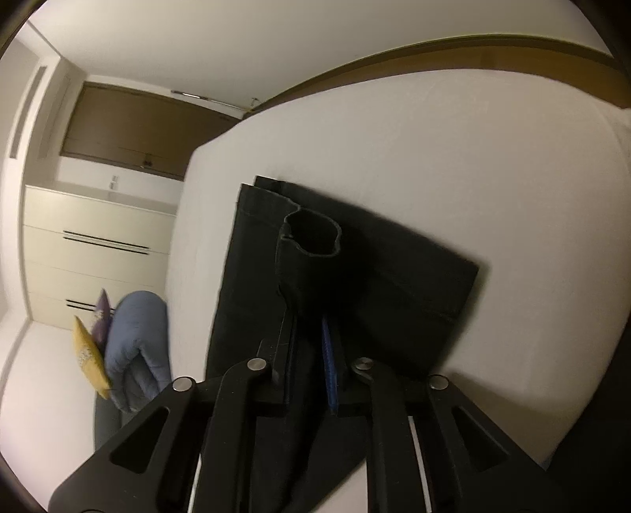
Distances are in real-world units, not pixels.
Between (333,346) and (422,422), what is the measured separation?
4.6cm

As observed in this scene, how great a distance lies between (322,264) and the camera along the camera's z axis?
0.344ft

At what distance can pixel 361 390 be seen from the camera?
0.071 meters

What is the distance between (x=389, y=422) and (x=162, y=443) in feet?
0.205

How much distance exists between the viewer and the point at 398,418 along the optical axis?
55mm

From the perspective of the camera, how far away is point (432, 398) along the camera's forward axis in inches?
2.46

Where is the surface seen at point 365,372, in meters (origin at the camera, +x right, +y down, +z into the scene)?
(0.018, 0.036, 0.075)

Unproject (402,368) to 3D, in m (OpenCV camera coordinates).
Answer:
(0.041, 0.046, 0.098)

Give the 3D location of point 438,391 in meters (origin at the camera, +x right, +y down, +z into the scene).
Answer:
(0.042, 0.042, 0.065)

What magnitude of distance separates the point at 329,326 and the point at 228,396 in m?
0.057

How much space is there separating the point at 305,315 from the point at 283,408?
0.054 meters

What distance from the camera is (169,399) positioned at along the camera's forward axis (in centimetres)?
5.9

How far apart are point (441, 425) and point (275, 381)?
0.056 meters

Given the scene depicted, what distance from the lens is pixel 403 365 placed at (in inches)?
3.83

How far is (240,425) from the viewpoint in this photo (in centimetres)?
5.2

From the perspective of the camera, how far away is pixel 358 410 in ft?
0.219

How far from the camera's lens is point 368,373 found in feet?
0.243
